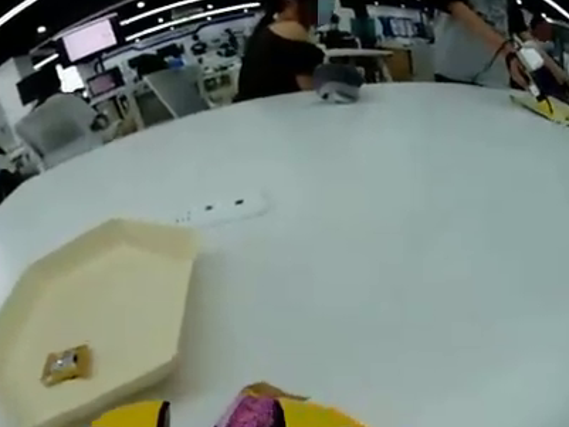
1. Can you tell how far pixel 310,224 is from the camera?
I'd estimate 10.5 inches.
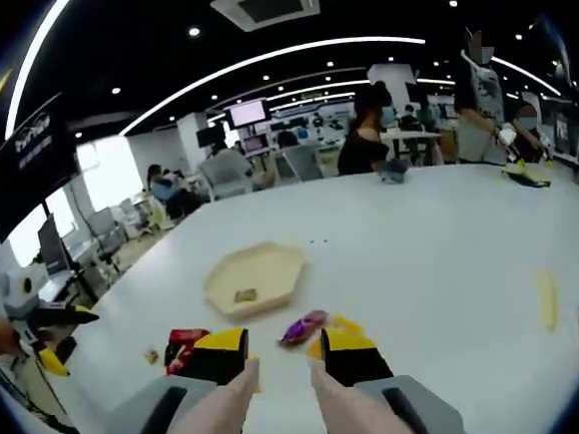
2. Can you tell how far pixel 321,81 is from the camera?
I'd estimate 204.7 inches.
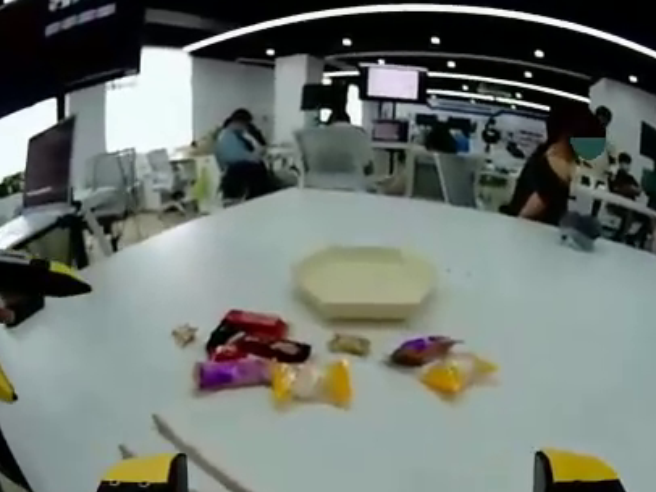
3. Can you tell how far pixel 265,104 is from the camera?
I'd estimate 252.1 inches.
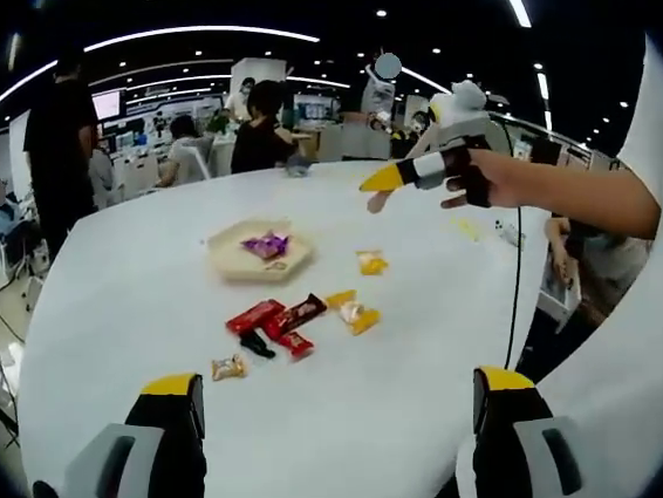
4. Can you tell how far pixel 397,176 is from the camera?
I'd estimate 10.2 inches.
